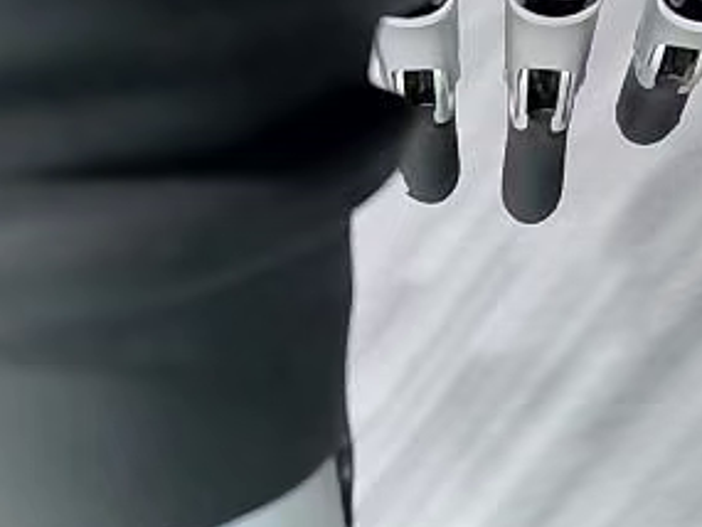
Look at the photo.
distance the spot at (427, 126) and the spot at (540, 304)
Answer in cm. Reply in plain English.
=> A string stretched from the spot at (427, 126) to the spot at (540, 304) would measure 50.6 centimetres.
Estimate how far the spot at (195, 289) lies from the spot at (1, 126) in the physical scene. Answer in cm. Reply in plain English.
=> The real-world distance between the spot at (1, 126) and the spot at (195, 289) is approximately 1.5 centimetres.
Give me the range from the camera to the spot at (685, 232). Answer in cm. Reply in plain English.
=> The spot at (685, 232) is at a depth of 54.8 centimetres.
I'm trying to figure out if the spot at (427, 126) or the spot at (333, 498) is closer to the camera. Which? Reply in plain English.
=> Checking the spot at (427, 126) against the spot at (333, 498), the one with less depth is the spot at (333, 498).
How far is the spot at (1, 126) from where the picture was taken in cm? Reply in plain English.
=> The camera is separated from the spot at (1, 126) by 4.8 centimetres.
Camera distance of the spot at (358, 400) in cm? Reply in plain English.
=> The spot at (358, 400) lies at roughly 73.6 centimetres from the camera.
